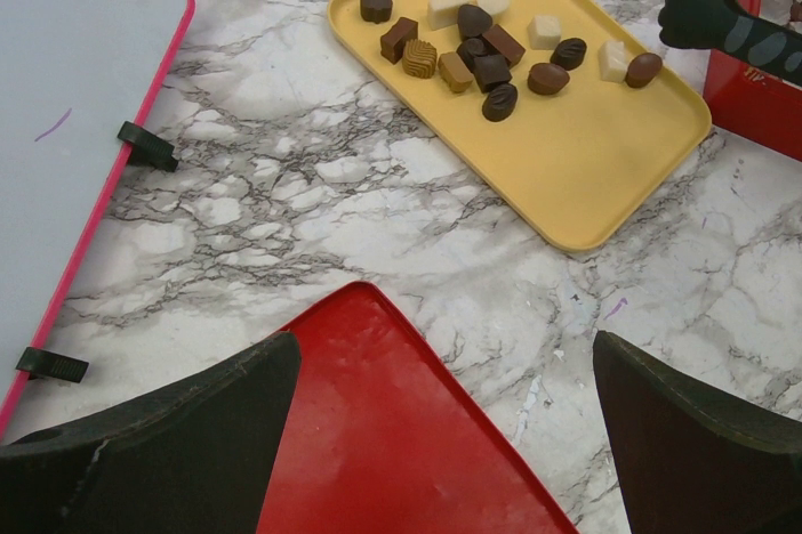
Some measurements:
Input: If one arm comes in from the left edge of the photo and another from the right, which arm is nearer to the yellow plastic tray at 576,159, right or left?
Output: right
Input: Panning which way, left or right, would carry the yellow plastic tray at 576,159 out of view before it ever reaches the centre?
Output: left
